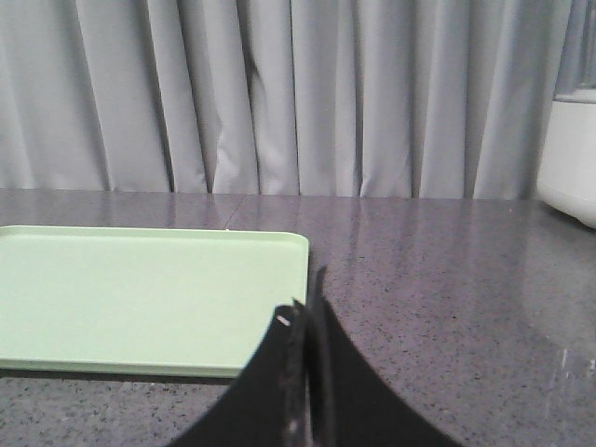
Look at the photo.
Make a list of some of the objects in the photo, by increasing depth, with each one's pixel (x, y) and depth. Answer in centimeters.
light green tray: [76, 299]; 39.2 cm
gray curtain: [372, 98]; 71.2 cm

